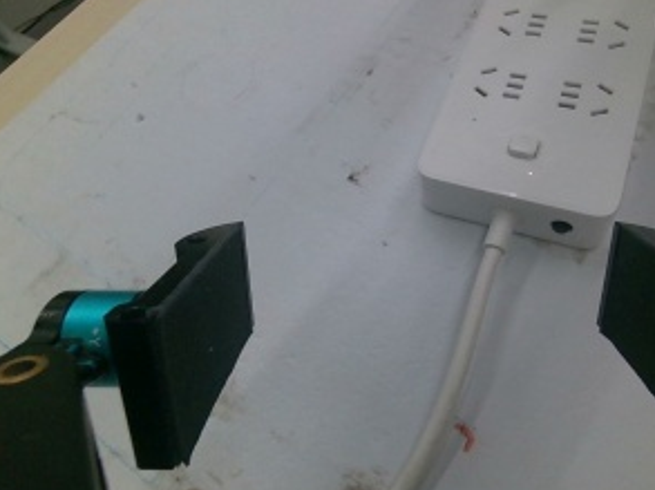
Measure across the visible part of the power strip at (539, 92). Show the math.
Real size ≈ 8.3 cm
Edge pixels: (458, 73), (636, 116)
Size in the image = √((636 - 458)² + (116 - 73)²) = 183 px
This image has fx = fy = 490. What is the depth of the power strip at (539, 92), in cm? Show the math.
Depth = focal length · real size / size in the image = 490 · 8.3 / 183 = 22.2 cm
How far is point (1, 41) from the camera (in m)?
1.465
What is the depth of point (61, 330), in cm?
7.8
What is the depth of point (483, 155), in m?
0.214
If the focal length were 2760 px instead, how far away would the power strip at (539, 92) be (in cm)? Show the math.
Depth = focal length · real size / size in the image = 2760 · 8.3 / 183 = 125.2 cm
